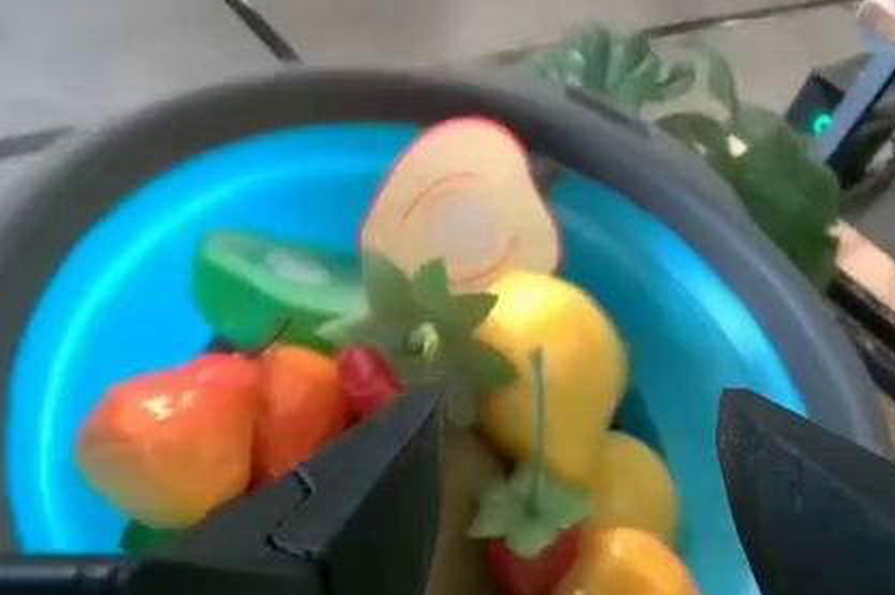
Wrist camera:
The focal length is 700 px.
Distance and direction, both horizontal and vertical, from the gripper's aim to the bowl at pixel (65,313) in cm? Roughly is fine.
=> 10 cm to the left, 1 cm up
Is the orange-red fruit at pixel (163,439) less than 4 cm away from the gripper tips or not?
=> no
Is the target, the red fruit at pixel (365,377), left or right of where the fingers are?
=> left
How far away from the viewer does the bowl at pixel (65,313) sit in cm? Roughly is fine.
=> around 14 cm
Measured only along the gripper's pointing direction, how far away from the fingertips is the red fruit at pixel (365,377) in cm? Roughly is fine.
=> around 4 cm
